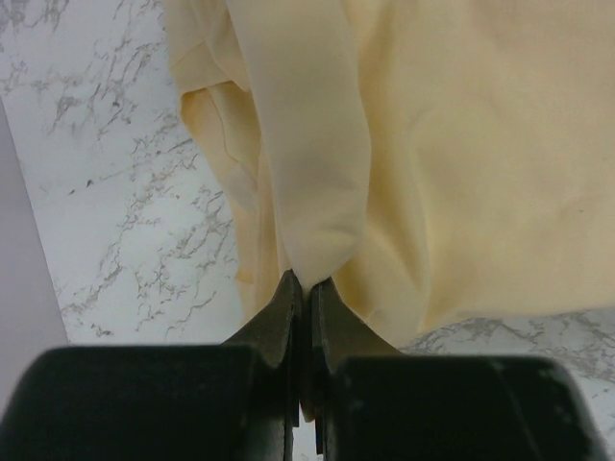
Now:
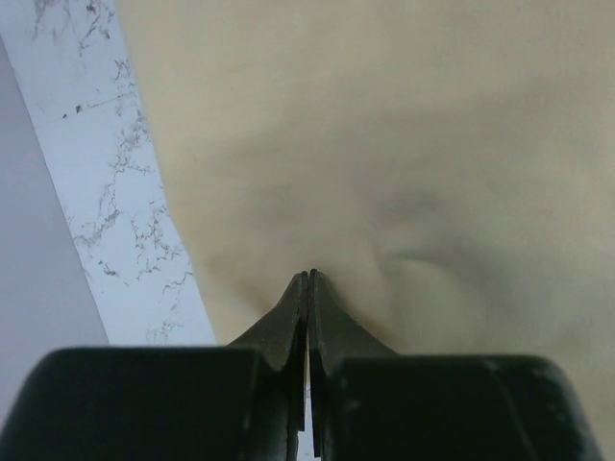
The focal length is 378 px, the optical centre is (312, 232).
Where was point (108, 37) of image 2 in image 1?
[129, 123]
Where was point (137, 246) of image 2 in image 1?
[140, 296]
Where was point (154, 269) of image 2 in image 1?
[157, 314]
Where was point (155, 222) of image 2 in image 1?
[161, 267]
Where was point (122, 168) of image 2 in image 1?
[130, 225]
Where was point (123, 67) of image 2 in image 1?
[141, 143]
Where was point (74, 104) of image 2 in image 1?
[85, 179]
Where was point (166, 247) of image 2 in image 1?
[172, 288]
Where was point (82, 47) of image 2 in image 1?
[101, 133]
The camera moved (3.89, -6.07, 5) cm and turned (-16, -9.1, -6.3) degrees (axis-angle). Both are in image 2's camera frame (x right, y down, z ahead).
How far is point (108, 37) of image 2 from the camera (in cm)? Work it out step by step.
Same point in image 1: (129, 123)
Lens distortion: small
Without the rotation = (129, 123) rotated by (16, 9.1, 6.3) degrees = (199, -12)
Shift in x = 199 − 108 = 91 px
Pixels from centre = 199 − 312 = -113 px
Depth = (focal length × move right − pixels from centre × move ahead) ÷ shift = (378 × 3.89 − (-113) × 5) ÷ 91 = (1470.42 − (-565)) ÷ 91 = 2035.42 ÷ 91 = 22.4 cm
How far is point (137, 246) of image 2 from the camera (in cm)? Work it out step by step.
Same point in image 1: (140, 296)
Lens distortion: small
Without the rotation = (140, 296) rotated by (16, 9.1, 6.3) degrees = (209, 174)
Shift in x = 209 − 137 = 72 px
Pixels from centre = 209 − 312 = -103 px
Depth = (focal length × move right − pixels from centre × move ahead) ÷ shift = (378 × 3.89 − (-103) × 5) ÷ 72 = (1470.42 − (-515)) ÷ 72 = 1985.42 ÷ 72 = 27.6 cm
